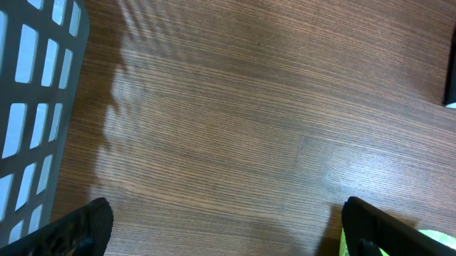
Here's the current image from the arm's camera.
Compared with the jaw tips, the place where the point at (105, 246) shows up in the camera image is lower.
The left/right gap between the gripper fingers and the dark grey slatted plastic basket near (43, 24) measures 4.1 inches left.
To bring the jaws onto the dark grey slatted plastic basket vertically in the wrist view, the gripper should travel 2.7 inches up.
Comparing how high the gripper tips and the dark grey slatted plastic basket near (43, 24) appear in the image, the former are lower.
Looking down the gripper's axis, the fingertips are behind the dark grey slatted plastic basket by 2.8 inches.
